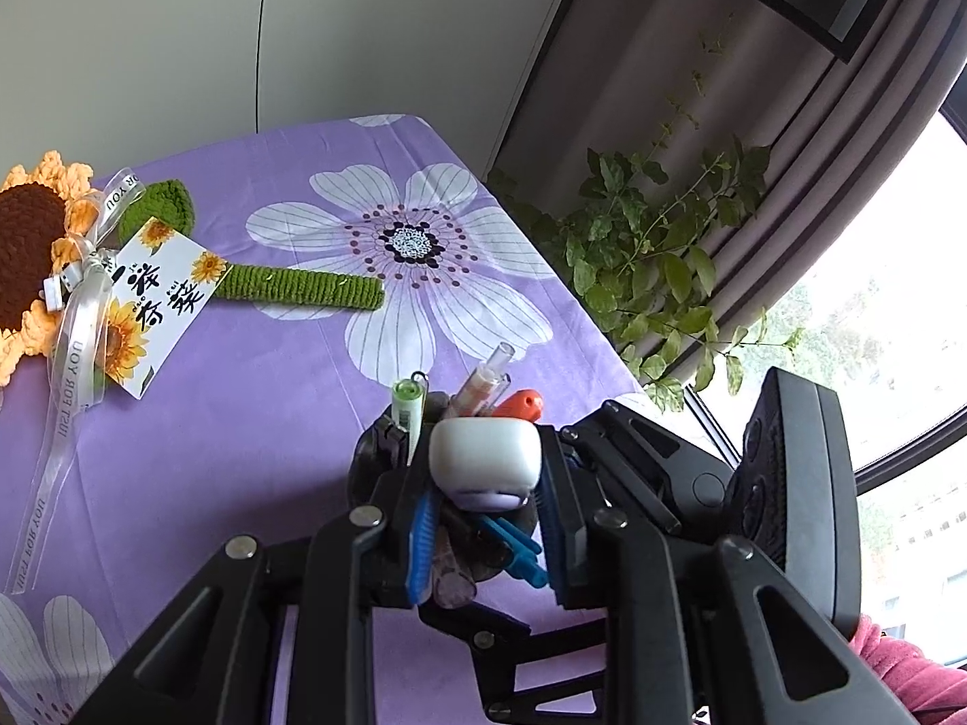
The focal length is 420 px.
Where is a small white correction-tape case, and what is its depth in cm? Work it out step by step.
Pixel: (485, 460)
Opposite edges: (429, 464), (541, 464)
Span in the image = 541 - 429 = 112 px
True span ≈ 2.7 cm
Distance = focal length * true span / span in the image = 420 * 2.7 / 112 = 10.1 cm
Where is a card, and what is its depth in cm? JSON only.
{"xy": [164, 277], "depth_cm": 20.8}
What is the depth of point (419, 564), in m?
0.073
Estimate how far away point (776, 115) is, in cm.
47.3
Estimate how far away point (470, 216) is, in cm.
37.2
